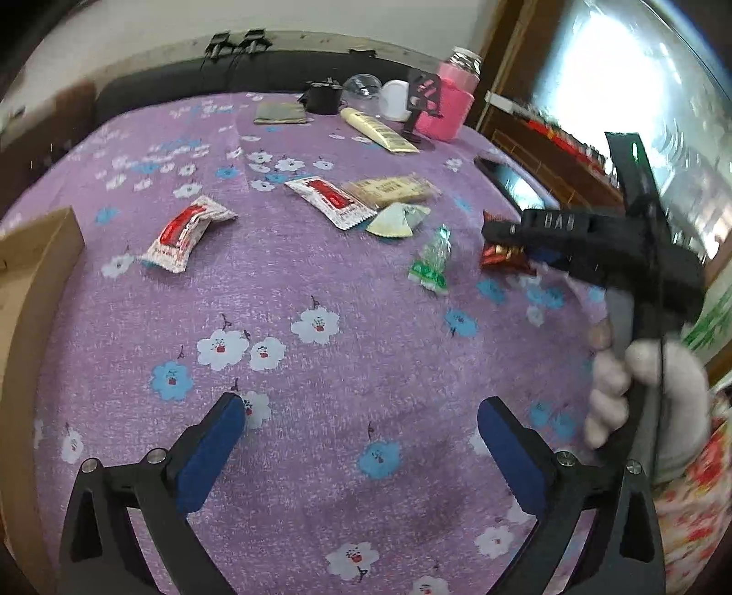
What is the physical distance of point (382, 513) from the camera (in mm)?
96

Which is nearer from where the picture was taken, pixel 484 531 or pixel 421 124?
pixel 484 531

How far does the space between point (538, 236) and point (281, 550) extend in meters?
0.208

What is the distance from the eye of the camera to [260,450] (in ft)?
0.337

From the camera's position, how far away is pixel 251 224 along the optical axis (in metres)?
0.181

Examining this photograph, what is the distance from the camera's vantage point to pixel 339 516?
9.3 centimetres

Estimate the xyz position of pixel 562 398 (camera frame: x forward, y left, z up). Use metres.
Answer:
(0.149, -0.135, -0.056)

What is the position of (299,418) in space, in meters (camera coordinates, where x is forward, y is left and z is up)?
(0.115, 0.027, -0.045)

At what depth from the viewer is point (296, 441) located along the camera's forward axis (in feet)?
0.356

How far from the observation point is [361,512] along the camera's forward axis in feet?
0.313

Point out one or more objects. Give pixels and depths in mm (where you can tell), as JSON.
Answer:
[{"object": "clear green candy wrapper", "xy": [433, 261]}, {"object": "pale green packet", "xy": [398, 220], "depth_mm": 195}, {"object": "tan biscuit bar", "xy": [389, 189], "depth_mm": 232}, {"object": "cardboard box", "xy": [28, 284]}]

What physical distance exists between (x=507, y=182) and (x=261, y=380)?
386 millimetres

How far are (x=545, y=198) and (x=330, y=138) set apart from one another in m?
0.331

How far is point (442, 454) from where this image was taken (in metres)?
0.117

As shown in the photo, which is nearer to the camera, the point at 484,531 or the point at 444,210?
the point at 484,531

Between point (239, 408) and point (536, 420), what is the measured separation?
16.0cm

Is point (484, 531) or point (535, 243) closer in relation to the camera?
point (484, 531)

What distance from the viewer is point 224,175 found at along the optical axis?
213 mm
